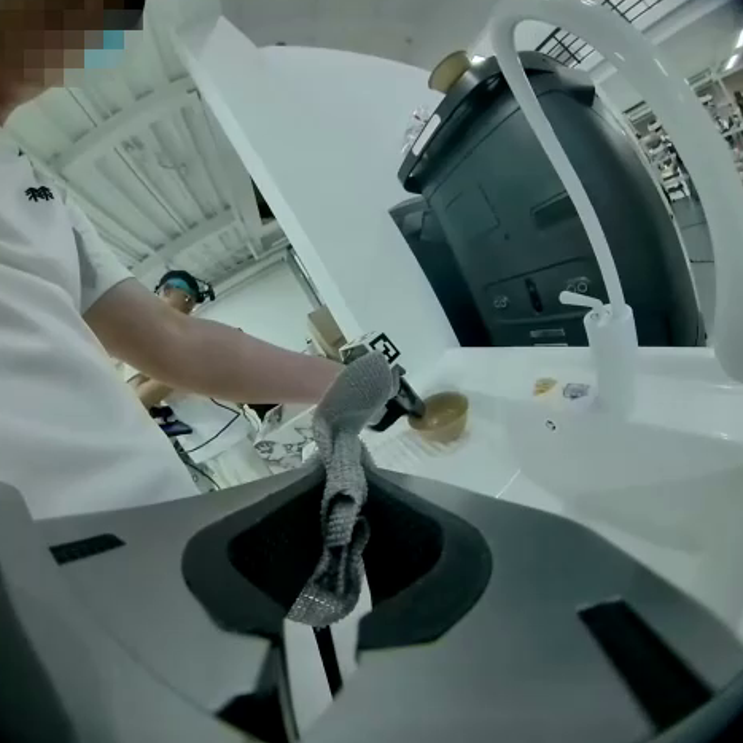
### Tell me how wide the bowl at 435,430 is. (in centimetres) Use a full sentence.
The real-world width of the bowl at 435,430 is close to 10.6 cm.

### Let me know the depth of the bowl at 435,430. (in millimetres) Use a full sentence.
From the lens, the bowl at 435,430 is about 406 mm away.

